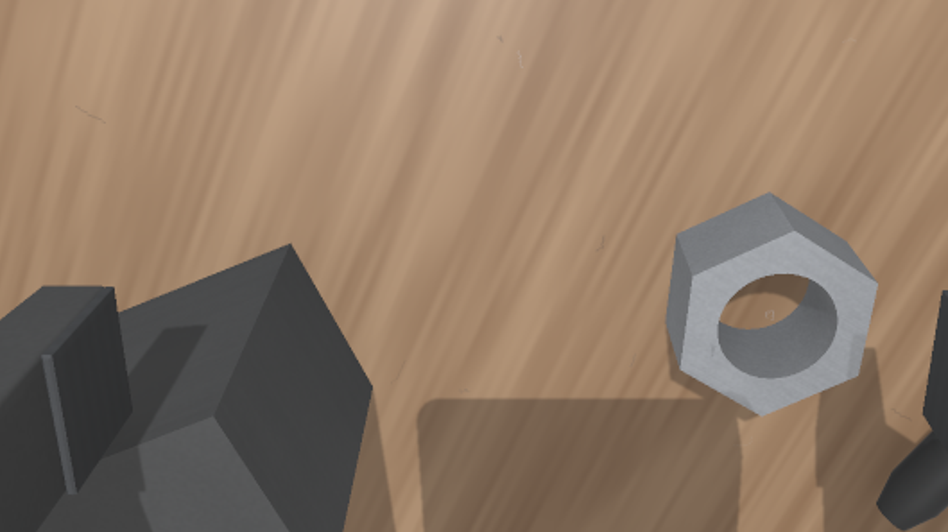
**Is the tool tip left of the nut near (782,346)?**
Yes.

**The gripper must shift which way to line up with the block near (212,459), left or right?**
left

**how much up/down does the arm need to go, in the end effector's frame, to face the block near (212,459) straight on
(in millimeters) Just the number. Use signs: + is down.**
+16

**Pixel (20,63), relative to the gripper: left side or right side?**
left

